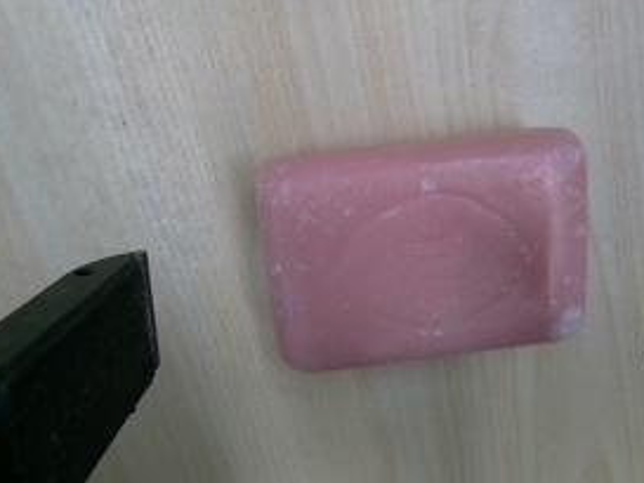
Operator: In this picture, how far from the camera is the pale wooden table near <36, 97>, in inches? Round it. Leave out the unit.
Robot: 5
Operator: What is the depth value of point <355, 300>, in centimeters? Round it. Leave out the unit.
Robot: 12
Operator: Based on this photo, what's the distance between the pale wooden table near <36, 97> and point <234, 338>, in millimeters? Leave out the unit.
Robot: 82
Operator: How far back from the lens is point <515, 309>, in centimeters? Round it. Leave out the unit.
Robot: 12
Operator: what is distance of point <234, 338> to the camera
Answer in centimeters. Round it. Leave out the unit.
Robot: 15
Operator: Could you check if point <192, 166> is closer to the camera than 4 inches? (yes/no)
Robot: No
